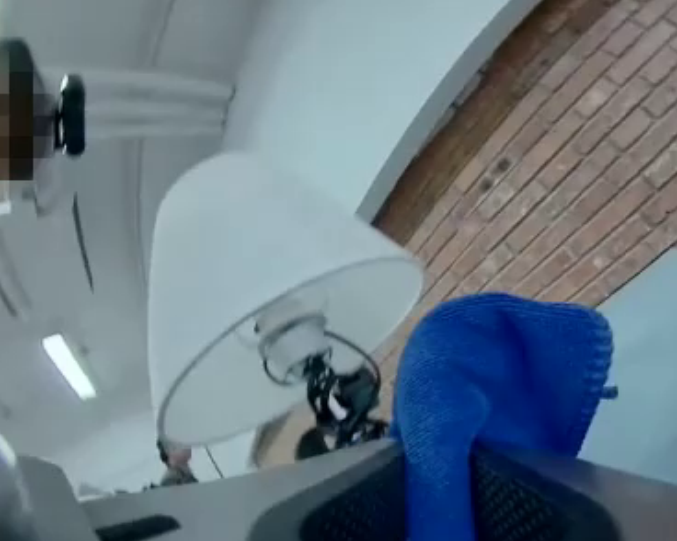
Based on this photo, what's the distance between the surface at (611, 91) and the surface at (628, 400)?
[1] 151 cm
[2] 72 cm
2
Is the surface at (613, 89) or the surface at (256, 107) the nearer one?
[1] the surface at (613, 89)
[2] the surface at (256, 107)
1
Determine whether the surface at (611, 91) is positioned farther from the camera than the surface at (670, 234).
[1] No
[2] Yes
2
